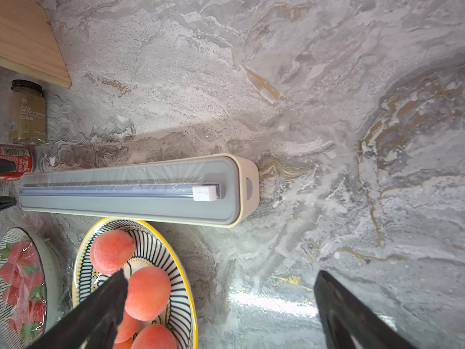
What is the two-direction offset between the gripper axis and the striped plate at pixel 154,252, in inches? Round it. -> left: 3 inches; down: 4 inches
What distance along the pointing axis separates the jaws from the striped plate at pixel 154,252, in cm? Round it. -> 11 centimetres
